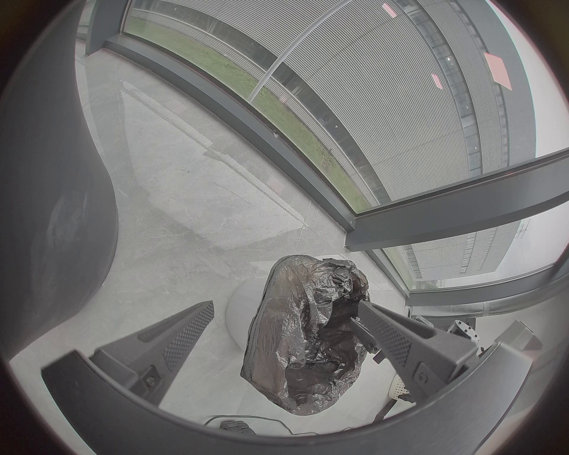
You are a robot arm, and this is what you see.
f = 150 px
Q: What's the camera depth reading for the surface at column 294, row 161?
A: Roughly 48.2 cm.
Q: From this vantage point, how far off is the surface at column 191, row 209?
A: About 30.5 cm from the camera.
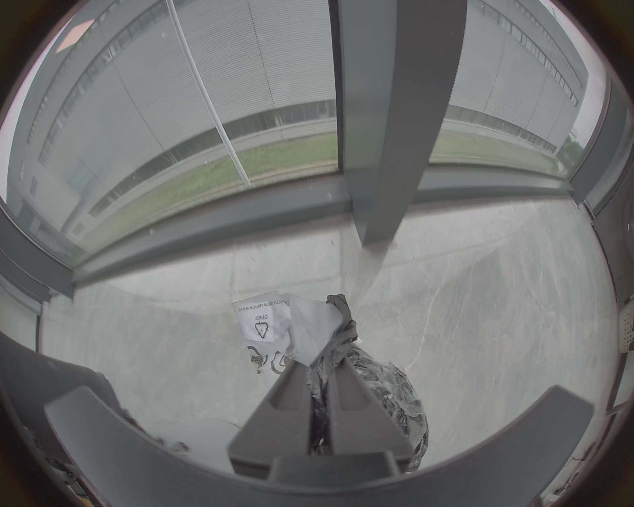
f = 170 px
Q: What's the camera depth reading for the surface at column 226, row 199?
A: Roughly 34.4 cm.
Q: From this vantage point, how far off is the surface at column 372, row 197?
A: About 19.6 cm from the camera.
